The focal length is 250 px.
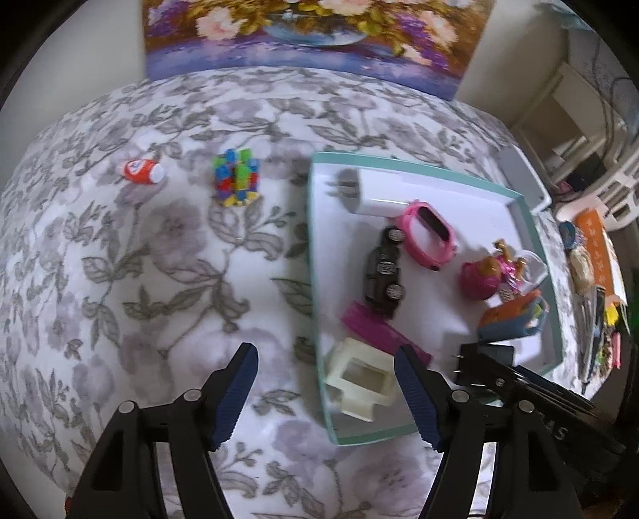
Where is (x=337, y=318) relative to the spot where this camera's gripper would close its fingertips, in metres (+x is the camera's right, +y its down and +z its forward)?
(0.010, -0.007, 0.052)

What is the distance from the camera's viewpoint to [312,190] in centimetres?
18.2

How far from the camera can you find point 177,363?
155 mm

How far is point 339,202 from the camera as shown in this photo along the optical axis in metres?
0.21

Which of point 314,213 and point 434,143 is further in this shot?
point 434,143

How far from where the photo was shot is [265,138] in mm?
223

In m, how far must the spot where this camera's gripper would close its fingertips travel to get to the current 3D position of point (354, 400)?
0.05

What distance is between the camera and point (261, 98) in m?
0.25

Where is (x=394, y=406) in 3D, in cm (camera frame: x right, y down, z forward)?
(5.6, 9.8, 16.9)

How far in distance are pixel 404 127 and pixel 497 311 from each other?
0.840ft

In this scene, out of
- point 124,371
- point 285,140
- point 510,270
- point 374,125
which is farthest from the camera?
point 374,125

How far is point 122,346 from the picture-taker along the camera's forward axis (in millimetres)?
148

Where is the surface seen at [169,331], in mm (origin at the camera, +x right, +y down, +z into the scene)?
(-120, 40, 161)

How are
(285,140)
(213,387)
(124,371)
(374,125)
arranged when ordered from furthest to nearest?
(374,125)
(285,140)
(124,371)
(213,387)

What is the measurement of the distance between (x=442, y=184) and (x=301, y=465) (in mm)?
301

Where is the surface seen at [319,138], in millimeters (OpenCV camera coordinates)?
(-5, -157, 239)

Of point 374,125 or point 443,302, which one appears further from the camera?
point 374,125

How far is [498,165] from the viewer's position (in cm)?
29.6

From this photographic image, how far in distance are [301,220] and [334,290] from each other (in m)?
0.07

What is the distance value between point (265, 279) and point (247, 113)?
0.21 metres

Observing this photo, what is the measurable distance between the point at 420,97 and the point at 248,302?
16.98 inches

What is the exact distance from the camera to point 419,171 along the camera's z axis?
0.720 feet

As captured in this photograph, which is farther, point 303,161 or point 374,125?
point 374,125

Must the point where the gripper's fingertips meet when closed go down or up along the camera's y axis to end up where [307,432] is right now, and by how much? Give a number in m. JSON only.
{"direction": "down", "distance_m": 0.077}

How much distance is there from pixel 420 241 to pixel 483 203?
13.2 cm

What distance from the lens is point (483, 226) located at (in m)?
0.24

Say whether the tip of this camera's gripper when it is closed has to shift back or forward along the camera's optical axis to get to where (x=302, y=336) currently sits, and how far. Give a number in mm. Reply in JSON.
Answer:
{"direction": "forward", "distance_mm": 47}
